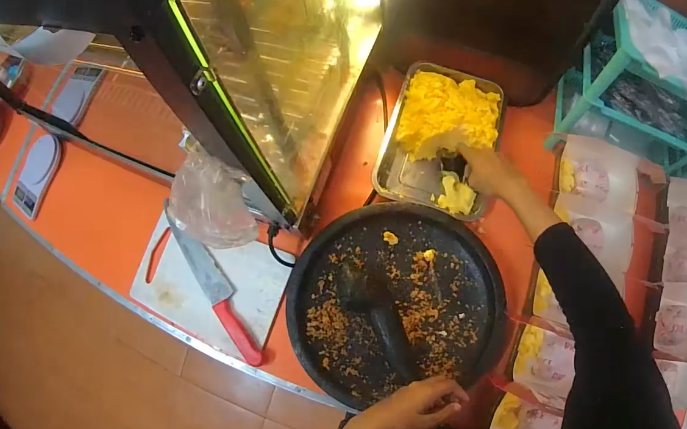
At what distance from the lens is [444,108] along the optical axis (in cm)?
66.9

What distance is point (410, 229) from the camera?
2.052 feet

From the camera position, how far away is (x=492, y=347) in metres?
0.55

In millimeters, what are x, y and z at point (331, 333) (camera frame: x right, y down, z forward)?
(-23, 193, 588)

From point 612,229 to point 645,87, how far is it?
27.8cm

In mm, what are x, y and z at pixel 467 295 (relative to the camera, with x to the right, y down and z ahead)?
(202, 137, 589)

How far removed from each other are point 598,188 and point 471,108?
306 mm

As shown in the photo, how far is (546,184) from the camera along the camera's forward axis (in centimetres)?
66.7

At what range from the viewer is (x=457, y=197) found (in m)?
0.66

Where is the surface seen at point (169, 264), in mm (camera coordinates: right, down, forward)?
(-339, 101, 669)

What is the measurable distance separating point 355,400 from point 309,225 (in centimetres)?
30.0

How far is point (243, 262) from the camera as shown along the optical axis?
25.91 inches

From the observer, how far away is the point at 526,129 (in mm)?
738

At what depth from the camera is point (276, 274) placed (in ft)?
2.13

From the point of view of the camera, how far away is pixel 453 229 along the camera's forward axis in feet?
2.01
